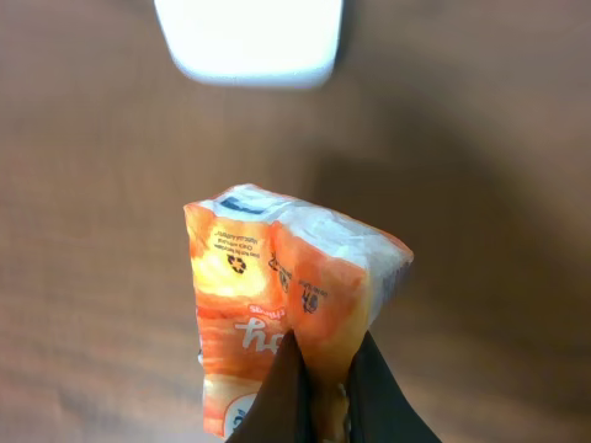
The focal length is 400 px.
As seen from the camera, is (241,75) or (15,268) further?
(241,75)

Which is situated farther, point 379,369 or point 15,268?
point 15,268

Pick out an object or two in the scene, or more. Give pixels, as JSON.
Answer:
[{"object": "orange packet", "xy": [278, 283]}]

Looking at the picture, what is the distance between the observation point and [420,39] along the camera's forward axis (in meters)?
0.233

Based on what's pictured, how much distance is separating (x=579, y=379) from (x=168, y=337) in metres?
0.192

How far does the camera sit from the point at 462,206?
203mm

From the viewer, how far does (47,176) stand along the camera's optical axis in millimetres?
212

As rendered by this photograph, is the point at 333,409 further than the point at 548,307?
No

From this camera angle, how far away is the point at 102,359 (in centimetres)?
18.6

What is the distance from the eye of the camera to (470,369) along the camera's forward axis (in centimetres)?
18.0

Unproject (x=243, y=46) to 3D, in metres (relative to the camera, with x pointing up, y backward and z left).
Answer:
(0.093, -0.212, 0.027)

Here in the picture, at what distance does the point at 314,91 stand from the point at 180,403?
17.1cm

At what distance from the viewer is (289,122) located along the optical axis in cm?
21.8

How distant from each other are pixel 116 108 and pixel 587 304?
0.868 feet

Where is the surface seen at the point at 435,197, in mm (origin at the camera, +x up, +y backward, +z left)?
(13, -205, -73)

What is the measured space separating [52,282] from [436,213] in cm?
19.2

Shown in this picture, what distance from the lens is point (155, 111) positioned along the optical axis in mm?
222

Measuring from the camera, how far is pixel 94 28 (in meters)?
0.238
